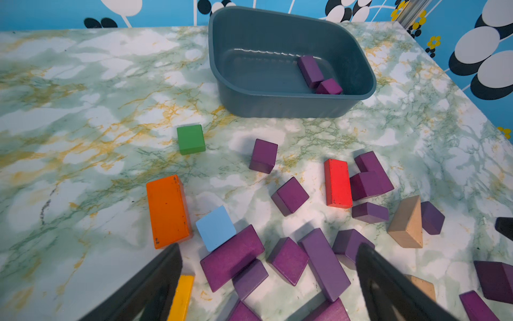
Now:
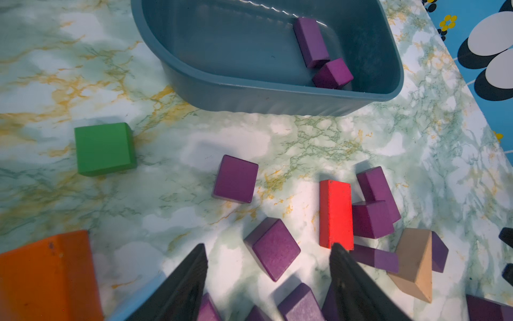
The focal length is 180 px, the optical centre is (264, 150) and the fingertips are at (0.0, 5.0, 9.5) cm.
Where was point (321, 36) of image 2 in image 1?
[317, 66]
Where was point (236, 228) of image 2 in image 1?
[266, 189]
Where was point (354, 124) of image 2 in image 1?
[350, 124]
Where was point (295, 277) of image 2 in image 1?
[309, 225]
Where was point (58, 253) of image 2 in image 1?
[177, 182]
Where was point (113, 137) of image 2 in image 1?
[195, 131]
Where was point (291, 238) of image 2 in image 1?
[303, 190]
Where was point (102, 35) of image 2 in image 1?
[184, 81]
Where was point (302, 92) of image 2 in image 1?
[302, 96]
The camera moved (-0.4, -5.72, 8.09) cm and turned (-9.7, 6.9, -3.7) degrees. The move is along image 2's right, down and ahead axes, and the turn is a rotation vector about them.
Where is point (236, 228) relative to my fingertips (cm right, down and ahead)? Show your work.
Match in image 1: (266, 189)
Lens distortion: small
With the camera's turn undone = (266, 189) rotated by (9.7, -6.9, 3.7) degrees = (243, 157)
Parallax in y = 157 - 228 = -71 px
Pixels from centre = 157 - 150 = 7 px
Depth = (focal length · move down - pixels from centre · move ahead) / parallax = (180 · (-5.72) - 7 · 8.09) / (-71) = (-1029.6 - 56.63) / (-71) = -1086.23 / (-71) = 15.3 cm
Right of the camera ≈ -2.4 cm
Down from the camera ≈ 6.2 cm
From the fingertips = (right, down, depth) - fingertips = (-2.4, 6.2, 15.3) - (0.0, 5.0, 9.5) = (-2.4, 1.2, 5.8) cm
Between the fingers? no
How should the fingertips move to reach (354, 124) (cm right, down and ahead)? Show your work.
Match in image 1: (350, 124)
Lens distortion: small
With the camera's turn undone = (350, 124) rotated by (9.7, -6.9, 3.7) degrees = (330, 99)
Parallax in y = 99 - 124 = -25 px
Pixels from centre = 99 - 150 = -51 px
Depth = (focal length · move down - pixels from centre · move ahead) / parallax = (180 · (-5.72) - (-51) · 8.09) / (-25) = (-1029.6 - (-412.59)) / (-25) = -617.01 / (-25) = 24.7 cm
Right of the camera ≈ 12.3 cm
Down from the camera ≈ -3.3 cm
From the fingertips = (right, down, depth) - fingertips = (12.3, -3.3, 24.7) - (0.0, 5.0, 9.5) = (12.3, -8.3, 15.2) cm
Between the fingers? no
